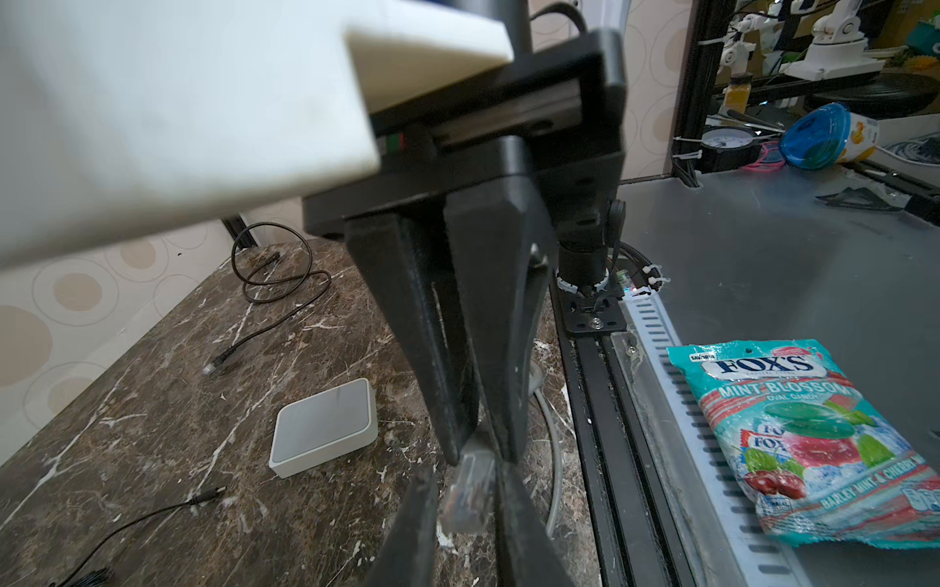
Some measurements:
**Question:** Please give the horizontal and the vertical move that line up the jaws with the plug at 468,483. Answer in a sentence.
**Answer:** Centering the claw on the plug at 468,483 means moving it 2 mm right and 2 mm up.

